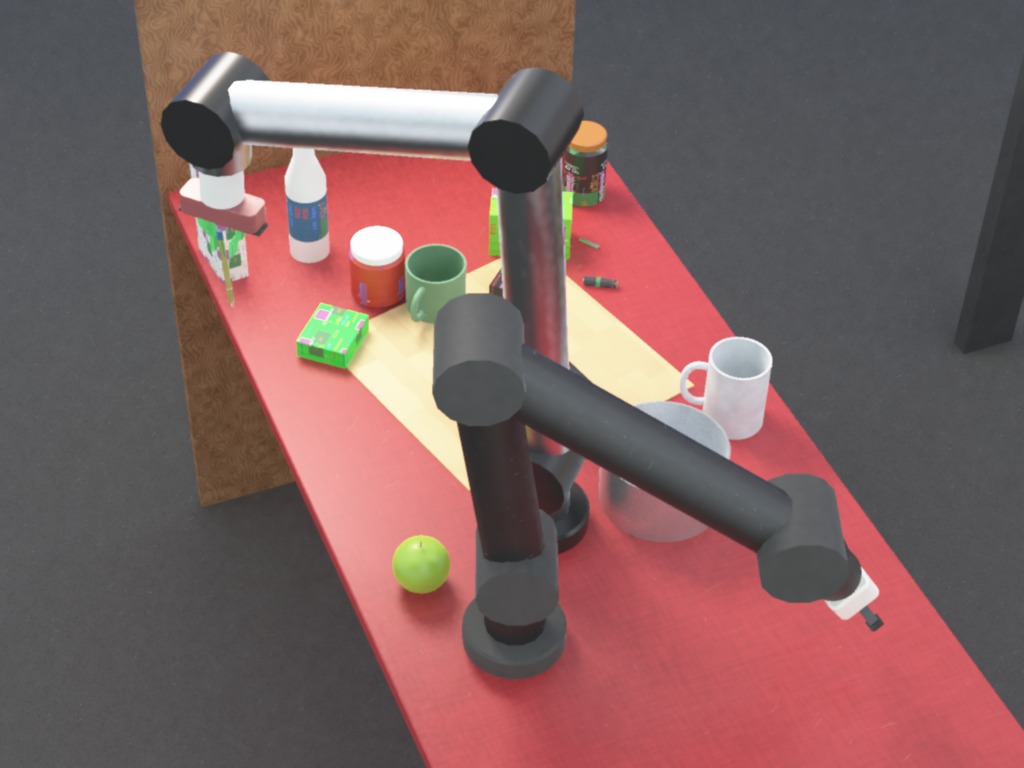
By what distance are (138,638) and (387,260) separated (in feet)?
3.047

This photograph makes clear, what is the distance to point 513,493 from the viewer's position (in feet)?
7.198

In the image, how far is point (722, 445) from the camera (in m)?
2.575

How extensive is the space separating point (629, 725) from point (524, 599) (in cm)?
20.6

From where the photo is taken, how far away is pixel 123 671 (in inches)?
129.23

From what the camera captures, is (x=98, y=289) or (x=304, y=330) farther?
(x=98, y=289)

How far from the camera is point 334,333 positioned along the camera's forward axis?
2780 millimetres

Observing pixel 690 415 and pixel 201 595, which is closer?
pixel 690 415

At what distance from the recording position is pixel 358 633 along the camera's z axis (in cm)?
335.2

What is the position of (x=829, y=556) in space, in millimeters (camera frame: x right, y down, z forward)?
(344, 187, 2107)

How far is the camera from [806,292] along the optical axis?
402.4 cm

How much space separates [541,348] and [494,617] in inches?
12.78

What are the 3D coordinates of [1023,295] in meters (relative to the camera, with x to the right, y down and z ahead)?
(1.009, -0.175, 3.840)

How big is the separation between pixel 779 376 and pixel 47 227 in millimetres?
1569

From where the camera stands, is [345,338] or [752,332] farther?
[752,332]

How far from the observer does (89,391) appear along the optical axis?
148.31 inches

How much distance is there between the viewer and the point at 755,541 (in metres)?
2.131
